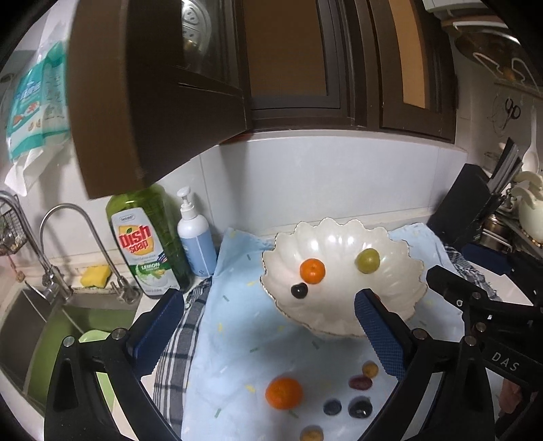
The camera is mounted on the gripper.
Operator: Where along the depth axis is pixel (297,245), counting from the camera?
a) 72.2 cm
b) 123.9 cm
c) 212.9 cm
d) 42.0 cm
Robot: d
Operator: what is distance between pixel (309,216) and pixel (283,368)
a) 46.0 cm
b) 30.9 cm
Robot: b
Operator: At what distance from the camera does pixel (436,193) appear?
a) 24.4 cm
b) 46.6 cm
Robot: b
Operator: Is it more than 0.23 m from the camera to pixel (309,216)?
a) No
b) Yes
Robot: b
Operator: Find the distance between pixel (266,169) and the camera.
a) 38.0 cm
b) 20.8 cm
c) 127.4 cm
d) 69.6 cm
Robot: a
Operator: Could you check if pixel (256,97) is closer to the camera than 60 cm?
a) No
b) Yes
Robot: b
